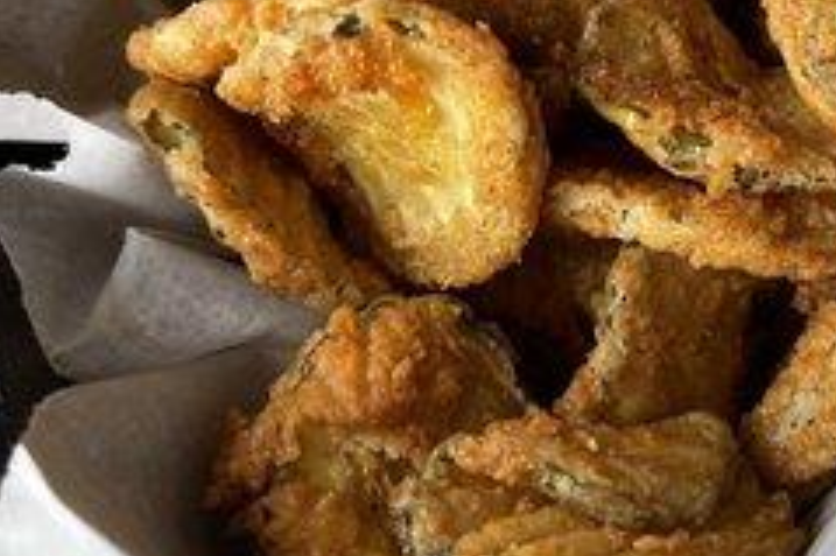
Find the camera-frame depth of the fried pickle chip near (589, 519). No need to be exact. About 34cm
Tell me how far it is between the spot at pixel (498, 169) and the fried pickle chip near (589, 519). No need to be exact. About 4cm
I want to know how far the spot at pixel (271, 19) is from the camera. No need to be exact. About 35cm
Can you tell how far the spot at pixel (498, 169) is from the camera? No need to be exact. About 35cm
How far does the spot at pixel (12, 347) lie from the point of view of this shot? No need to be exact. About 37cm
